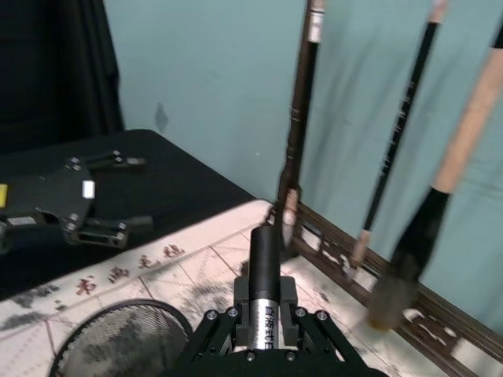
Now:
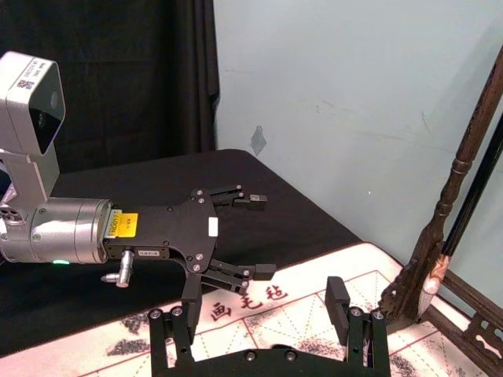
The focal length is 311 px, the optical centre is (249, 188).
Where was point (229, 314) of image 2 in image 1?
[126, 275]
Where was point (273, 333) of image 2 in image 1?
[168, 284]
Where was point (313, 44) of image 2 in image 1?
[195, 17]
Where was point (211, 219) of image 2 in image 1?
[85, 182]
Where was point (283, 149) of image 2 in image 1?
[183, 123]
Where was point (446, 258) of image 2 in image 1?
[293, 191]
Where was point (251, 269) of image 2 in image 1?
[129, 222]
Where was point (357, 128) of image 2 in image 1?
[240, 95]
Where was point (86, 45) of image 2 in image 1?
out of view
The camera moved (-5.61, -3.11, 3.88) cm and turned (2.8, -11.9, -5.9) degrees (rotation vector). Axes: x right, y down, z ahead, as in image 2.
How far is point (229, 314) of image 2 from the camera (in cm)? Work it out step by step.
Same point in image 1: (126, 275)
Lens distortion: small
With the camera's turn undone = (126, 275) rotated by (-2.8, 11.9, 5.9) degrees = (186, 277)
Shift in x = 186 - 229 = -43 px
Pixels from centre = 186 - 249 = -63 px
Depth = (focal length * move right - pixels from centre * move ahead) / shift = (311 * (-5.61) - (-63) * 3.88) / (-43) = (-1744.71 - (-244.44)) / (-43) = -1500.27 / (-43) = 34.9 cm
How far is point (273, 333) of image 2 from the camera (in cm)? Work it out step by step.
Same point in image 1: (168, 284)
Lens distortion: small
With the camera's turn undone = (168, 284) rotated by (-2.8, 11.9, 5.9) degrees = (224, 292)
Shift in x = 224 - 273 = -49 px
Pixels from centre = 224 - 249 = -25 px
Depth = (focal length * move right - pixels from centre * move ahead) / shift = (311 * (-5.61) - (-25) * 3.88) / (-49) = (-1744.71 - (-97)) / (-49) = -1647.71 / (-49) = 33.6 cm
